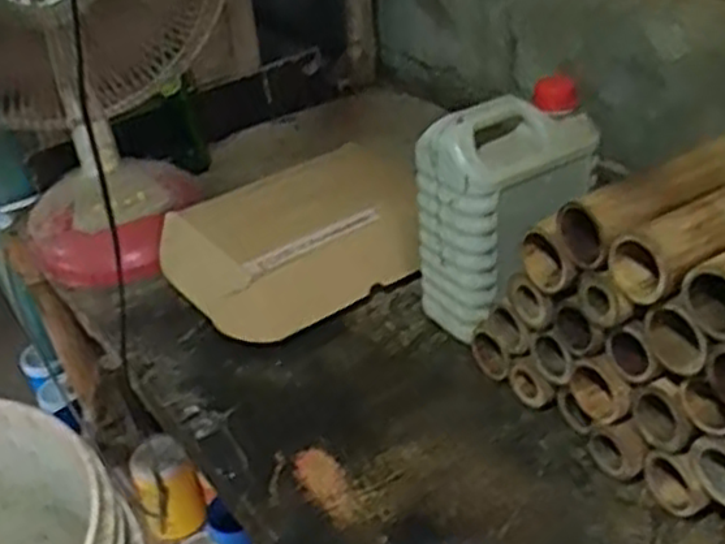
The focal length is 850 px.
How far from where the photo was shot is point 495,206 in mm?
780

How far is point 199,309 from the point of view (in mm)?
949

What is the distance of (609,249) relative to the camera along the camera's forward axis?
0.615 metres

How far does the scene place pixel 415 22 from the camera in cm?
143.1

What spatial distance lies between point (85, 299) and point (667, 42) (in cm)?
77.3

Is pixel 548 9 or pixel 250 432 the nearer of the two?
pixel 250 432

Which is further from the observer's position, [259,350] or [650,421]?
[259,350]

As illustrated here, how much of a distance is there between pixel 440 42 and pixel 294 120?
11.09 inches

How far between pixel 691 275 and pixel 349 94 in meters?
0.987

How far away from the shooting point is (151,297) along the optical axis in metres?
1.033

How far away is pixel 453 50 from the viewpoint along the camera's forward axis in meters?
1.417

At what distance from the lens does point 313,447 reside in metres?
0.774

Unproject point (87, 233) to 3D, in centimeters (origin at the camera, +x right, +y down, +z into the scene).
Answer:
(-33.3, -4.7, 105.1)

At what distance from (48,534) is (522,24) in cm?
91.6

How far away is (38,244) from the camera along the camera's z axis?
108.2 cm

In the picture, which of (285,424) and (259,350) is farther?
(259,350)

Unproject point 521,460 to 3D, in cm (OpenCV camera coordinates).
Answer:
(14.0, 16.5, 73.9)

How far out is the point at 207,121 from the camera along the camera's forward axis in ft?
4.337

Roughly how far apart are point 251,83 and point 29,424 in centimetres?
70.5

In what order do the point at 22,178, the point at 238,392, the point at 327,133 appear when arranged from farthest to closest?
the point at 327,133 > the point at 22,178 > the point at 238,392

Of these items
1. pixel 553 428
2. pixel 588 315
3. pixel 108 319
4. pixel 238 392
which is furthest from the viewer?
pixel 108 319

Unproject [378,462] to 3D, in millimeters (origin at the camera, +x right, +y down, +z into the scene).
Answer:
(14, 169, 752)

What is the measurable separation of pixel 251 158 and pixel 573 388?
2.449ft
